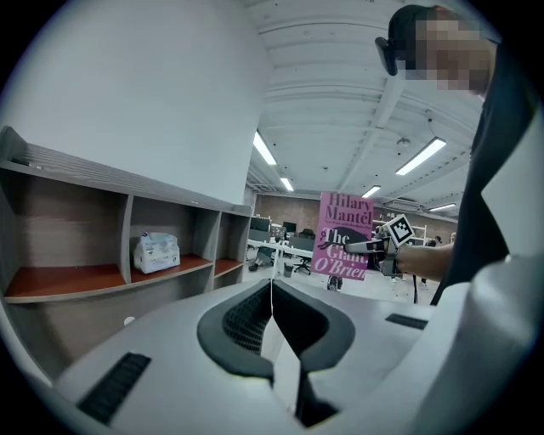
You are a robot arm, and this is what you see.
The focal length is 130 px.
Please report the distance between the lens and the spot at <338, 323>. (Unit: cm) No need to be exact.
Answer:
Somewhere near 5 centimetres.
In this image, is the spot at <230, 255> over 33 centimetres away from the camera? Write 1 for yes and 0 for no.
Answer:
1
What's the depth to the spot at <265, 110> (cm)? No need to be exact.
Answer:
161 centimetres or so.
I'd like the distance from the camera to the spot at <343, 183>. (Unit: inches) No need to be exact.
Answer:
That's 143 inches.
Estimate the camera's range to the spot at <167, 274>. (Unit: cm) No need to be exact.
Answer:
29 centimetres or so.
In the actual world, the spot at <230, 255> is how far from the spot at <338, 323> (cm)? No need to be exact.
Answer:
roughly 76 centimetres
